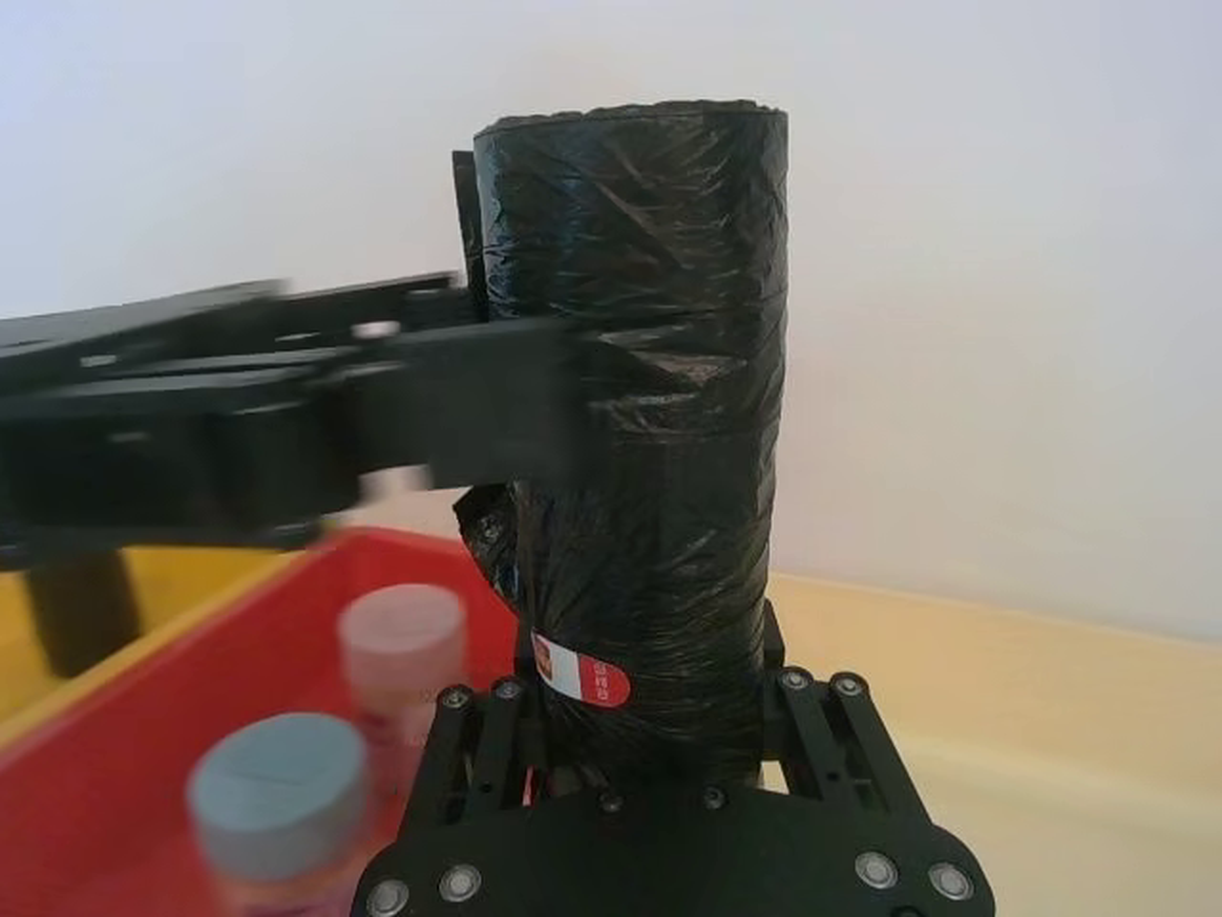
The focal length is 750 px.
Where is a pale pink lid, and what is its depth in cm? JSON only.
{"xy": [401, 631], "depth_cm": 30.2}
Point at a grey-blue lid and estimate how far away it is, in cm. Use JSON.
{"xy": [277, 793], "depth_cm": 22.8}
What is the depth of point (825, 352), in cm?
38.4
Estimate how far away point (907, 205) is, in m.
0.344
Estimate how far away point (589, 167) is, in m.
0.099
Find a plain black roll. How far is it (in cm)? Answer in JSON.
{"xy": [634, 220], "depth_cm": 10.1}
